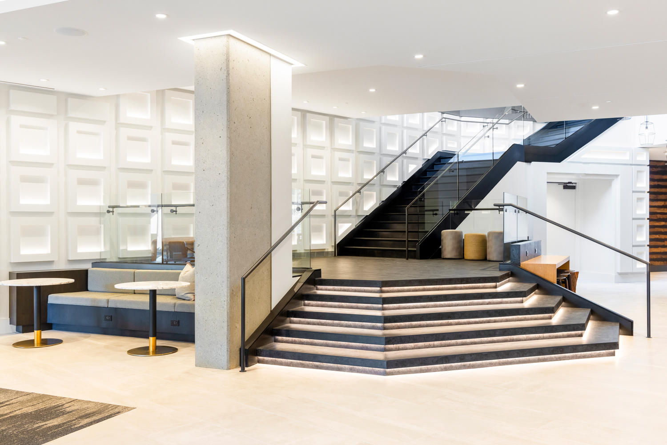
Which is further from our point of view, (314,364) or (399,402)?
(314,364)

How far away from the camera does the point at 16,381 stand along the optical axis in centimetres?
521

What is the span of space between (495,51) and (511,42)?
1.09 ft

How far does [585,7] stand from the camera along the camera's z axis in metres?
4.76

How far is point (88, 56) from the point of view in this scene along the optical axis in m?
6.29

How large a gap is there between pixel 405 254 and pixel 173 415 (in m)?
6.82

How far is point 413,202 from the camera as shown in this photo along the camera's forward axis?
10.4 meters

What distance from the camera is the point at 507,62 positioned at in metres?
6.53

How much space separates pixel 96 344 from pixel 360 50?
469 cm

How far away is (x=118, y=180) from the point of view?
27.5ft

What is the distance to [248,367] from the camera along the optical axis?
566 cm

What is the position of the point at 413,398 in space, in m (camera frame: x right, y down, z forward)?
(0.65, 1.44, 4.59)

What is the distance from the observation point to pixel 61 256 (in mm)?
7984

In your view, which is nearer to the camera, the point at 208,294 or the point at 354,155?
the point at 208,294

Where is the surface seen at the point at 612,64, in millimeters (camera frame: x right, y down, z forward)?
(3288, -1862, 6598)

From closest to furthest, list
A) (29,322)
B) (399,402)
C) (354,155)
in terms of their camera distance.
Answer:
1. (399,402)
2. (29,322)
3. (354,155)

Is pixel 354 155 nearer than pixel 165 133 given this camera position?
No

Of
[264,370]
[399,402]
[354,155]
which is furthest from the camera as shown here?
[354,155]

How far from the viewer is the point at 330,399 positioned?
4.59 m

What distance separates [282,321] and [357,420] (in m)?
2.37

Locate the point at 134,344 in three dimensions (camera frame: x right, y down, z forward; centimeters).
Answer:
(-243, 149, 683)

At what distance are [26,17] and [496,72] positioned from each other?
16.9 feet

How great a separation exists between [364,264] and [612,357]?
4.00 metres
